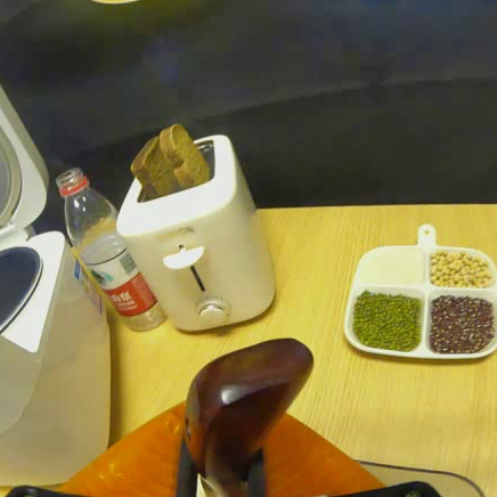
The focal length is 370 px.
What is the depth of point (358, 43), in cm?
40.9
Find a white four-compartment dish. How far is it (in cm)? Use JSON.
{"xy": [425, 301], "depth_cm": 32.1}
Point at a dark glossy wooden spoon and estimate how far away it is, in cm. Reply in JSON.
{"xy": [243, 404], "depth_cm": 8.0}
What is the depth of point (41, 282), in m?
0.31
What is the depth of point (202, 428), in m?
0.08
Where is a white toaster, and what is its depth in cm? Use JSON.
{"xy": [197, 244], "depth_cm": 32.8}
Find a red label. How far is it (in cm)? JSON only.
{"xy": [131, 296], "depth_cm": 40.4}
